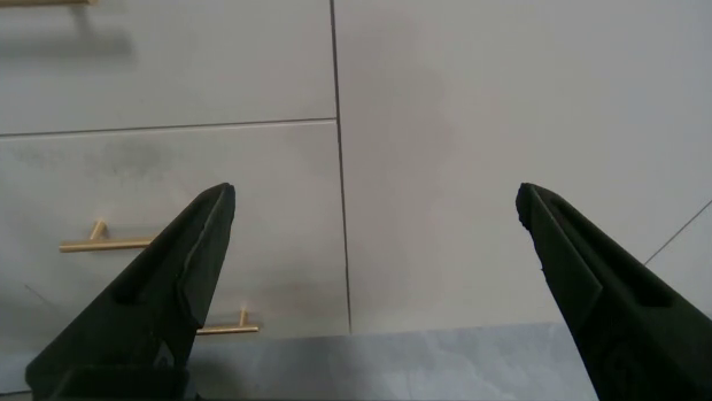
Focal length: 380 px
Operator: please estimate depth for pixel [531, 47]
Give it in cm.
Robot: It's roughly 29.7 cm from the lens.
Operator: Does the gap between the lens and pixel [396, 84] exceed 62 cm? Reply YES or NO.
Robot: NO.
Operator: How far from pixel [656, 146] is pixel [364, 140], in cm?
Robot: Just about 30.4 cm.
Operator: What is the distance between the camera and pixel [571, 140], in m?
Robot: Around 0.382 m.
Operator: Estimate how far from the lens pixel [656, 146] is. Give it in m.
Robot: Looks like 0.391 m.
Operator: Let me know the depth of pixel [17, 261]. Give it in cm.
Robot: Estimated at 47.5 cm.
